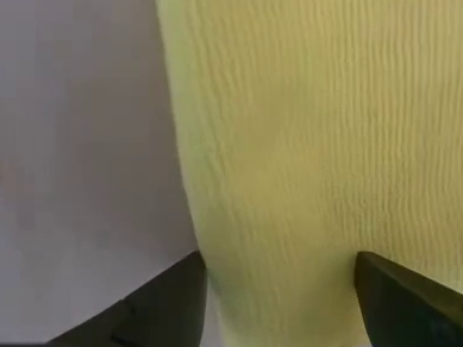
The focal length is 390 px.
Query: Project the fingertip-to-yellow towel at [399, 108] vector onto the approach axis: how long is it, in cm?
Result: 0.6
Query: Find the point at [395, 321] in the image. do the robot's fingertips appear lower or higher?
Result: higher
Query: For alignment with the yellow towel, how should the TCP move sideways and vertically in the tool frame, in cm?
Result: right: 2.9, up: 4.3
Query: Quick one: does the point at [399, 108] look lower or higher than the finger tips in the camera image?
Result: higher
